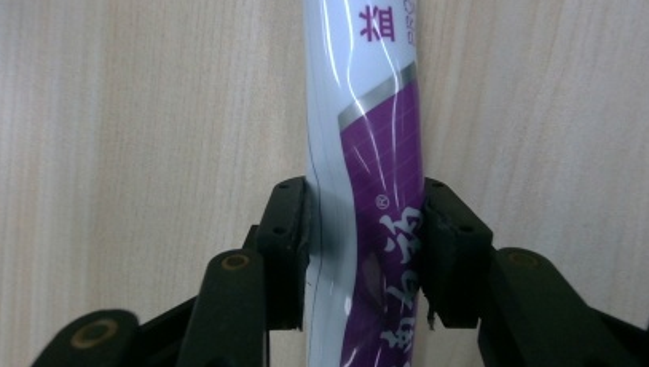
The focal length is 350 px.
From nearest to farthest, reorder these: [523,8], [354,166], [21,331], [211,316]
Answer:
[211,316]
[354,166]
[523,8]
[21,331]

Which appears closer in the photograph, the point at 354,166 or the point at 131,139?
the point at 354,166

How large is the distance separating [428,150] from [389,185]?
0.127 feet

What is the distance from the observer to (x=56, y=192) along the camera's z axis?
0.401 feet

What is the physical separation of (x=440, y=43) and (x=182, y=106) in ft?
0.275

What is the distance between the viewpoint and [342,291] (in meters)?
0.079

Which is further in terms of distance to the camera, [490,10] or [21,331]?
[21,331]

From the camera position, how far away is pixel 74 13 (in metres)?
0.113

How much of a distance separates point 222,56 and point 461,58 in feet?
0.243

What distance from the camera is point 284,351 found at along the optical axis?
12.0 cm

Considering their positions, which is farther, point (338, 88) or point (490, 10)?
point (490, 10)

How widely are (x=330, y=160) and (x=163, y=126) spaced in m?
0.068

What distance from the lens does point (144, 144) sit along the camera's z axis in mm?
116

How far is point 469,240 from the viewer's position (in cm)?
6.5

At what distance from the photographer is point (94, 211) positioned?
0.121 m

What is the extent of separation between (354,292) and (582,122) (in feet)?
0.280

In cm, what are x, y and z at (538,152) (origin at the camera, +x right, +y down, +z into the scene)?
(6.5, -0.9, 10.3)

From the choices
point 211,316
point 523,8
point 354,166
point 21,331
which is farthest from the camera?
point 21,331

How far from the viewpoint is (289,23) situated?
106 millimetres

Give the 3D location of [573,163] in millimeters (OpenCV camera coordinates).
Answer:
(75, -6, 103)

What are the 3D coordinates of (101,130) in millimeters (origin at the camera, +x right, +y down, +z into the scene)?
(-76, -18, 117)

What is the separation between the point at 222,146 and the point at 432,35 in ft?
0.243

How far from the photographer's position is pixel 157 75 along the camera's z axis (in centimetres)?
11.3
